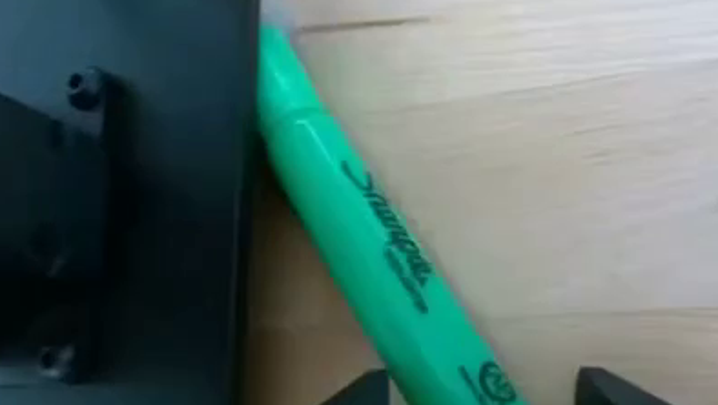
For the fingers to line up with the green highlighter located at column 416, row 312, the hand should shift 1 cm to the left.
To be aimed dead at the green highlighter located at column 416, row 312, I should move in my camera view up.
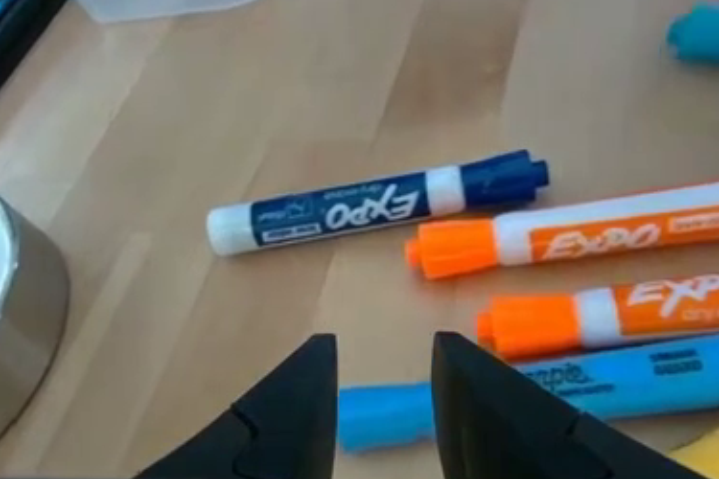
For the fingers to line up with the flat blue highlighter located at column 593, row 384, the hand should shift 6 cm to the right.
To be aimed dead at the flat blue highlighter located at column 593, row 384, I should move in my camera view down.
